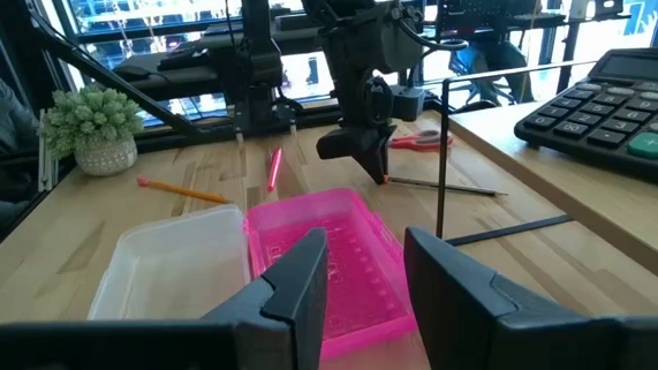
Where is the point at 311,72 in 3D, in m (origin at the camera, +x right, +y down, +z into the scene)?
(-0.155, -1.007, 3.304)

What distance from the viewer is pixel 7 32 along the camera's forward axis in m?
0.577

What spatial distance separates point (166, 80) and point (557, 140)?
42.18 inches

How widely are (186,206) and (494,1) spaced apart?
2.877 metres

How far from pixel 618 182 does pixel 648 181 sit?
0.052ft

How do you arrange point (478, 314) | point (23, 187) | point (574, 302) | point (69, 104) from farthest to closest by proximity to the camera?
1. point (23, 187)
2. point (69, 104)
3. point (574, 302)
4. point (478, 314)

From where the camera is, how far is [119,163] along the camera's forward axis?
0.643 m

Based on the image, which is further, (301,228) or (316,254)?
(301,228)

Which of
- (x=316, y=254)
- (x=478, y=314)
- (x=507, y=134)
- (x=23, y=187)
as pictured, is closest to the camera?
(x=478, y=314)

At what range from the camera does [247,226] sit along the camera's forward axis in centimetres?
41.0

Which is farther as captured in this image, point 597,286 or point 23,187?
point 23,187

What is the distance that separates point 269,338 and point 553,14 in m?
3.541

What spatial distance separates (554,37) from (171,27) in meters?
3.135

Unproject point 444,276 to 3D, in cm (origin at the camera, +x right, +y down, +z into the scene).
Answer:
(2.3, 1.8, 7.5)

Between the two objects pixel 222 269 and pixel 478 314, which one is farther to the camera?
pixel 222 269

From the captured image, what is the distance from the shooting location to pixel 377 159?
1.672 ft

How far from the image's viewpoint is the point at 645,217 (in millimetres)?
183

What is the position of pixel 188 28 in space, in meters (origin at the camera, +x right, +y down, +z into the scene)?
(-1.086, -1.209, 2.849)

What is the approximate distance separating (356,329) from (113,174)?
0.539 metres

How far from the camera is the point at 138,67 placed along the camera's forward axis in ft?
3.489

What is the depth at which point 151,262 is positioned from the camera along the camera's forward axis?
0.419 m

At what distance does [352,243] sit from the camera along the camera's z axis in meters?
0.417

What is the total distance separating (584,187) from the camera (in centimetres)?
21.2
